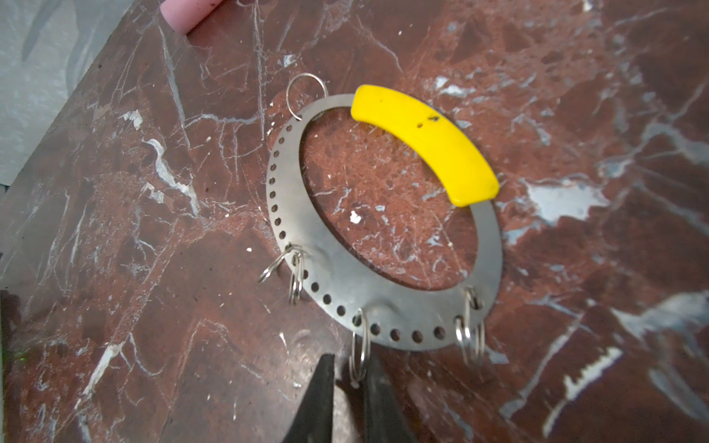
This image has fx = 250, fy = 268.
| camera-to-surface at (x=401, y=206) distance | 111 millimeters. |
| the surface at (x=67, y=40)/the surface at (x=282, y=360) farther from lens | The surface at (x=67, y=40). |
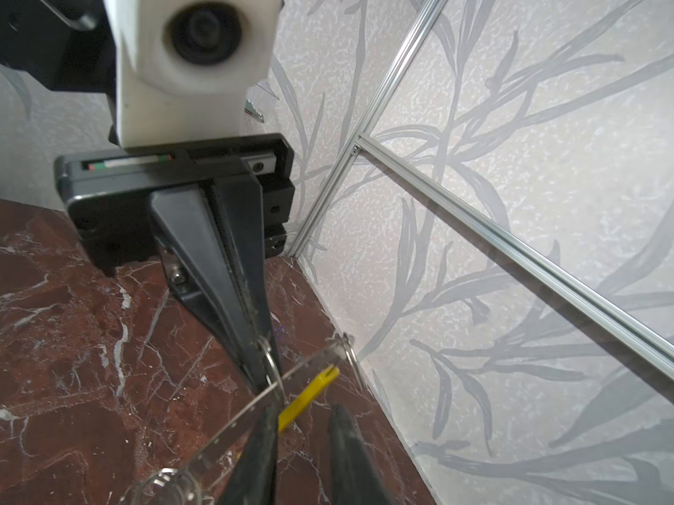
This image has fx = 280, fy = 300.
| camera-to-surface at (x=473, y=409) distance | 541 millimeters. |
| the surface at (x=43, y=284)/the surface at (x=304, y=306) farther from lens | The surface at (x=304, y=306). |
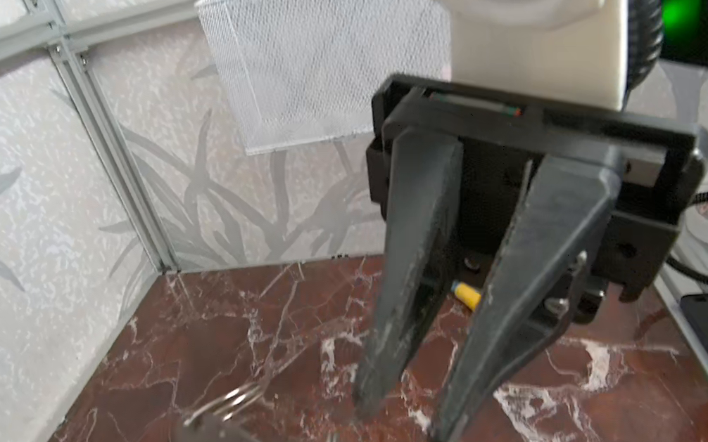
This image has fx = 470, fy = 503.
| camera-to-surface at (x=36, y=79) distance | 634 millimeters. |
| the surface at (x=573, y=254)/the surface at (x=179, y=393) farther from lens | The surface at (x=179, y=393). |
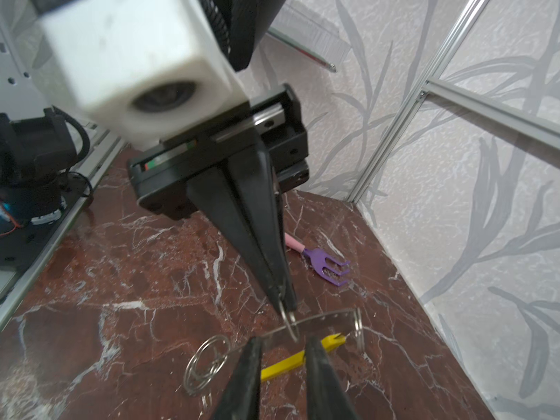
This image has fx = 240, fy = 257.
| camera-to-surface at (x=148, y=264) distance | 375 millimeters. |
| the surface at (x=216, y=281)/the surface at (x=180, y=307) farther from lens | The surface at (x=216, y=281). |
